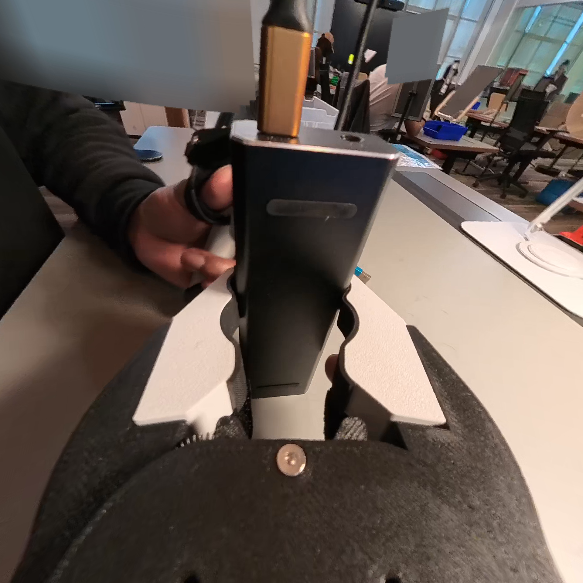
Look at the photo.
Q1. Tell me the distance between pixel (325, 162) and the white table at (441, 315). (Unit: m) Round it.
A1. Approx. 0.25 metres.

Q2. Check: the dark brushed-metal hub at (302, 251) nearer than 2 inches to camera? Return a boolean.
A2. False

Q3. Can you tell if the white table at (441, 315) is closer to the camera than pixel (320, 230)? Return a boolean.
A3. False

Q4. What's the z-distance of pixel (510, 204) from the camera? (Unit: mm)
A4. Approx. 3111 millimetres.

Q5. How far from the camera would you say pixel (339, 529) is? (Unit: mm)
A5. Approx. 42 millimetres.

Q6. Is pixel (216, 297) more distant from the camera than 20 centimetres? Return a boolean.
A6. False

